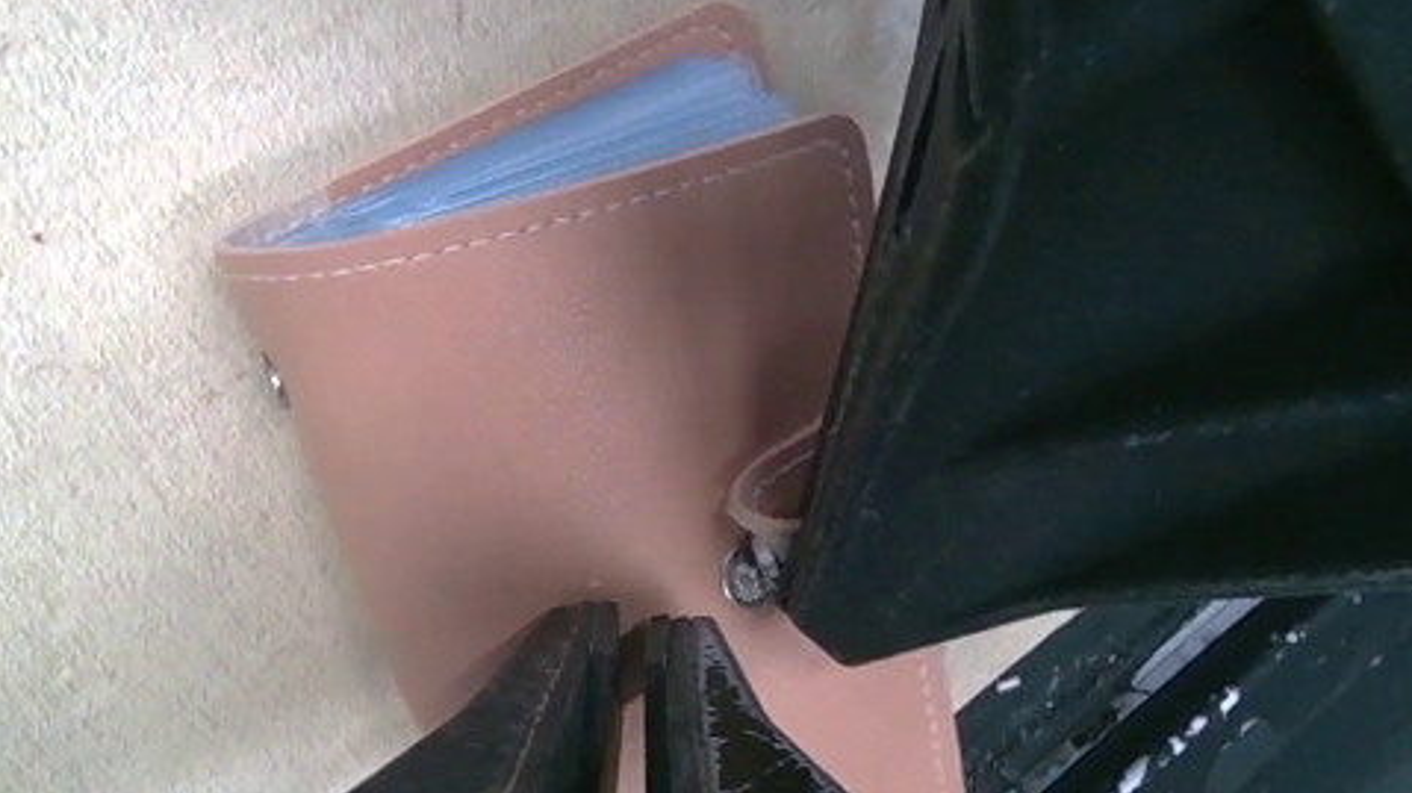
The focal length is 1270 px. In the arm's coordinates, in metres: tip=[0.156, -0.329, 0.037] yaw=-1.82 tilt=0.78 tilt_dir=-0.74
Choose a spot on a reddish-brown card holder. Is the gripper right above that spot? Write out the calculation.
Reddish-brown card holder: at (567, 364)
Spot straight below the gripper: (554, 575)
Error right in the image: about -0.007 m
Error up in the image: about 0.033 m
Image right, in the arm's axes = (cos(yaw), sin(yaw)) = (cos(-1.82), sin(-1.82)) = (-0.247, -0.969)
Image up, in the arm's axes = (-sin(yaw), cos(yaw)) = (0.969, -0.247)
Move = error right * image right + error up * image up = -0.007 * (-0.247, -0.969) + 0.033 * (0.969, -0.247) = (0.034, -0.001) m
Target = tip + move = (0.156, -0.329) + (0.034, -0.001) = (0.190, -0.330) m
Distance to move = sqrt(0.034^2 + (-0.001)^2) = 0.034 m
Lined up (within 0.02 m)? 0.034 >= 0.02, so no
